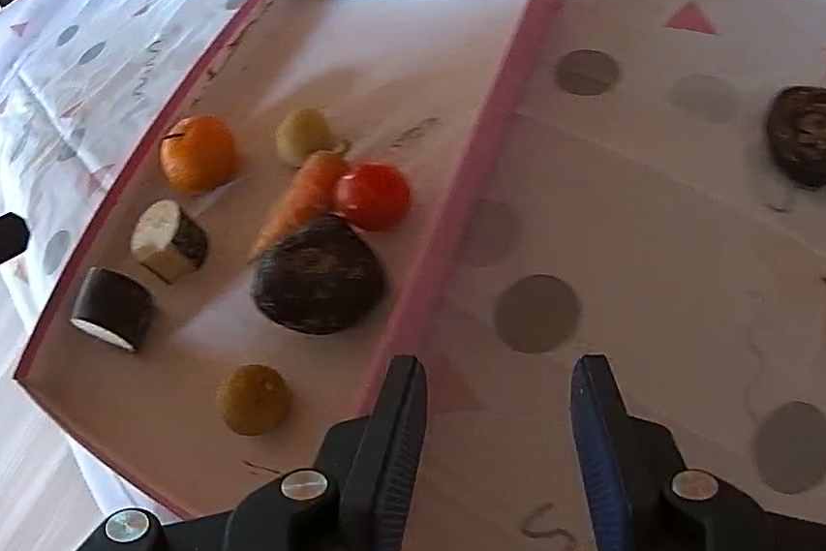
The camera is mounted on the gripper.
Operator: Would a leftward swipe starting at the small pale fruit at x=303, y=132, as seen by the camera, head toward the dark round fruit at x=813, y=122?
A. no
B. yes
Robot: A.
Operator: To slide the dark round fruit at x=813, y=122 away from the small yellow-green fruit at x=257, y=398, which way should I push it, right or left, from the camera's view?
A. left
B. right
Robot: B.
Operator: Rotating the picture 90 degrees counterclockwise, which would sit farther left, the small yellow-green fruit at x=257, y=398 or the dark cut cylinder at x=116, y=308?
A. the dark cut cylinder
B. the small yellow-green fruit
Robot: A.
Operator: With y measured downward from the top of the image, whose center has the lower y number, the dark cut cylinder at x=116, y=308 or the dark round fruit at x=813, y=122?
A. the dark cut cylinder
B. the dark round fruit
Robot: B.
